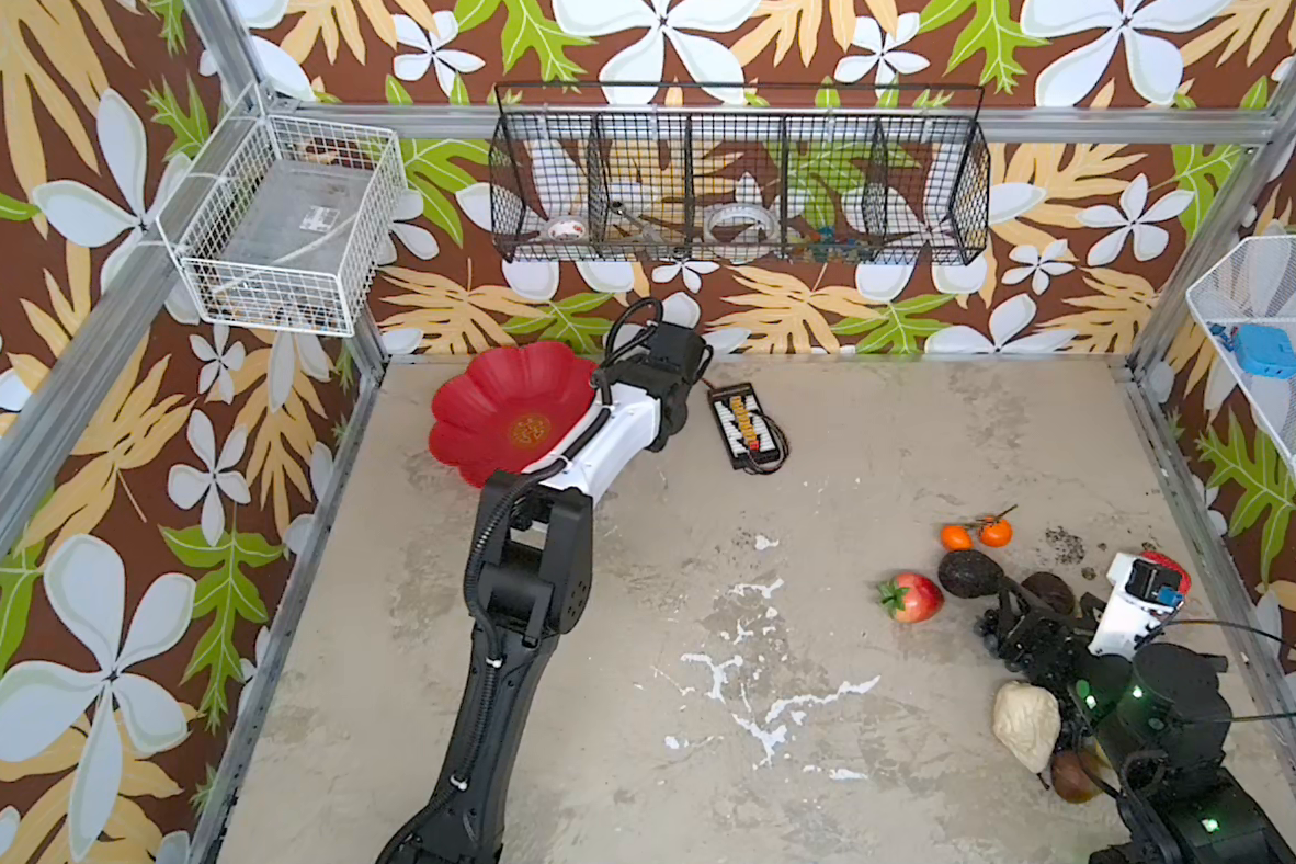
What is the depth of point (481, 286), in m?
1.162
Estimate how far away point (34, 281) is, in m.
0.643
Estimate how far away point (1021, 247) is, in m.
1.112
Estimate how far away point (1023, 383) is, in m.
1.215
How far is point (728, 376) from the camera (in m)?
1.211
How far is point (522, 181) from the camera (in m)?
0.982
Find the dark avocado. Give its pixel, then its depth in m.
(968, 573), 0.943 m
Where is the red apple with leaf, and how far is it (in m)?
(909, 598), 0.930 m
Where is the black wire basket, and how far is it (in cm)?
(811, 175), 99.3 cm
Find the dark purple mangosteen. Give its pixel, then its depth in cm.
(1048, 587), 93.2 cm
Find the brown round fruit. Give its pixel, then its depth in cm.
(1075, 781), 80.4 cm
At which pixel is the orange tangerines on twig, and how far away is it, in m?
(995, 531), 1.012 m
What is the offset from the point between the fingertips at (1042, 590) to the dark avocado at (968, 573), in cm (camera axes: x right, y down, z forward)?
-2.7, 0.8, 14.6
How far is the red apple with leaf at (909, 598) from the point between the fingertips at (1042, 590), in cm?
16.9
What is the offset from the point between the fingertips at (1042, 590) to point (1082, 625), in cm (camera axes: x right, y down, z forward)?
-0.2, 1.3, -9.3
